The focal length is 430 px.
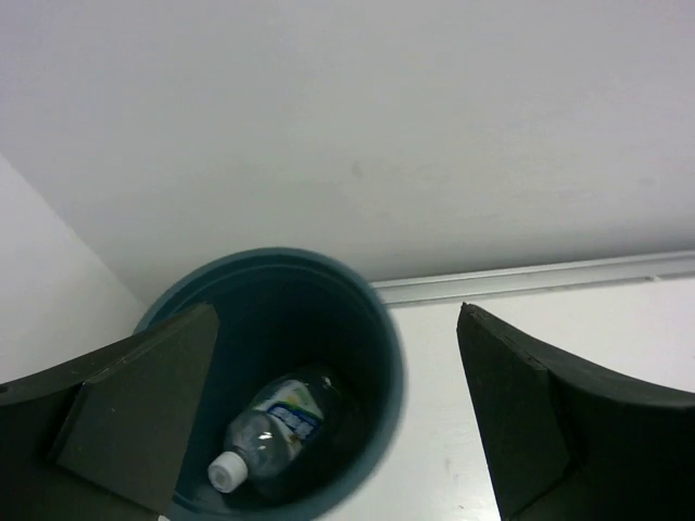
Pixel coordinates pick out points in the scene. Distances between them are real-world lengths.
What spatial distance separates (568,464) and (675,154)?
62.0cm

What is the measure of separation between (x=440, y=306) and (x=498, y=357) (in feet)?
1.76

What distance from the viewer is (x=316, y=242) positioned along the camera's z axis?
616mm

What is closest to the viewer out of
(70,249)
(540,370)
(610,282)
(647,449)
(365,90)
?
(647,449)

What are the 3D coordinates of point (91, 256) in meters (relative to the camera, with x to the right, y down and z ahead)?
(-0.357, -0.006, 0.579)

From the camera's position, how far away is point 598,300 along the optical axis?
62.8cm

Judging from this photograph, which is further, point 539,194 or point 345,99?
point 539,194

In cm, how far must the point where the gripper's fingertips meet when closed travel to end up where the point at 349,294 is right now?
23.6

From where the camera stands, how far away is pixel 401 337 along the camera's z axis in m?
0.60

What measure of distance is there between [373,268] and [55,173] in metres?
0.43

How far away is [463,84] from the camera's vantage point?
0.43 metres

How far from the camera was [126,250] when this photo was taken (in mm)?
592

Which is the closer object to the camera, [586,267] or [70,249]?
[70,249]

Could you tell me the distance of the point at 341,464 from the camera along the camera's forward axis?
450 millimetres

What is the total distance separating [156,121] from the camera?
1.434 feet

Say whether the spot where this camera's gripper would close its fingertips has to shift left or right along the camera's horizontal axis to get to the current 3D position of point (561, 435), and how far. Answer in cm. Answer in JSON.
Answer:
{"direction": "right", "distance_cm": 4.4}

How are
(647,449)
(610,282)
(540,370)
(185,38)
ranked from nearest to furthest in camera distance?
(647,449) → (540,370) → (185,38) → (610,282)

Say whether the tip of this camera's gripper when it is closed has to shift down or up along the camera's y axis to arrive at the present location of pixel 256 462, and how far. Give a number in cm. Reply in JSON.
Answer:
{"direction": "down", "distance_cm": 16.6}

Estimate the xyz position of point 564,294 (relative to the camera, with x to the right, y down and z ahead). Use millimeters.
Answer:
(320, 51, 637)

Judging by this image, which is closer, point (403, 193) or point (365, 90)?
point (365, 90)

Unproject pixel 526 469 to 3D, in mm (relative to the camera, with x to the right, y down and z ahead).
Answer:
(38, 45, 91)

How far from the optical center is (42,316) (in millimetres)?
468

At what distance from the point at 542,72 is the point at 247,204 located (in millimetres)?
368

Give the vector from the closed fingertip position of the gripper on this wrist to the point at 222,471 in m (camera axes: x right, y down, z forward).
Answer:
(-0.104, 0.162, 0.212)

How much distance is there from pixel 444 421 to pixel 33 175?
22.26 inches

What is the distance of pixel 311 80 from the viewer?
417mm

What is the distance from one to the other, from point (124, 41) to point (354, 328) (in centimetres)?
33.2
